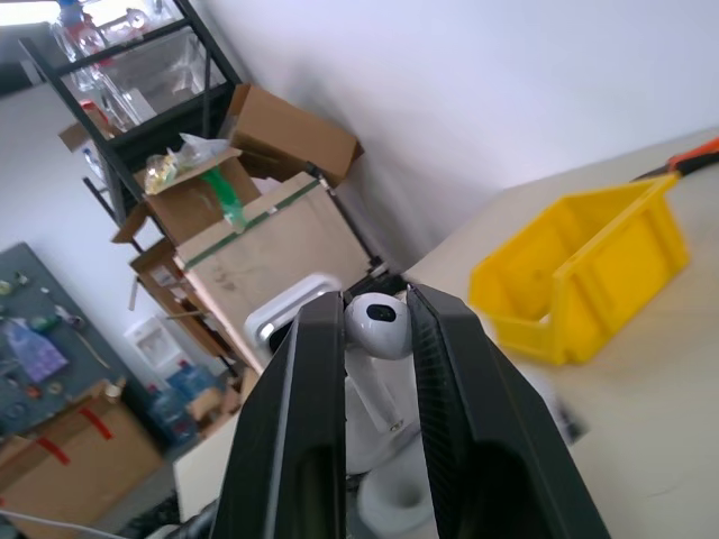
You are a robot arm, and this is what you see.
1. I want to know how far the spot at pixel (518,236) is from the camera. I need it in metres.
0.455
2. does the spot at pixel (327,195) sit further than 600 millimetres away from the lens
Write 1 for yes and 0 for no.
1
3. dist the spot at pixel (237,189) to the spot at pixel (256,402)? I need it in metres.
1.198
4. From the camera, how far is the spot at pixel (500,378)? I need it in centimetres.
6.6
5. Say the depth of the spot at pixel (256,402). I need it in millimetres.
65
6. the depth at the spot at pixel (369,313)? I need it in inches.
4.0
